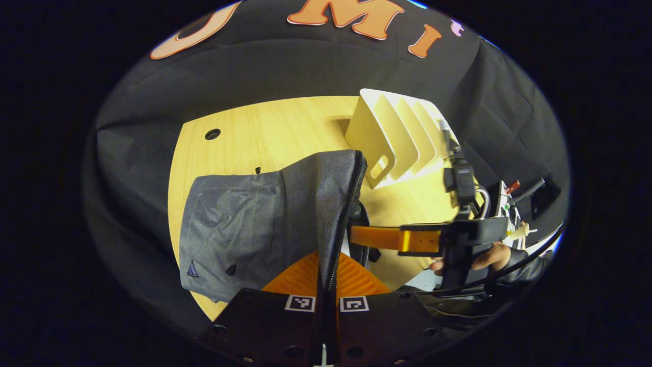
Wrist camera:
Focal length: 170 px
Query: What's the z-distance of the spot at pixel column 403, row 72 from the camera?
Result: Roughly 51.3 cm
Query: Given the spot at pixel column 248, row 129 and the spot at pixel column 365, row 80, return the one closer to the camera.
Result: The spot at pixel column 248, row 129
Query: Distance from the spot at pixel column 365, row 80 to the spot at pixel column 248, row 129?
Result: Roughly 58.3 cm
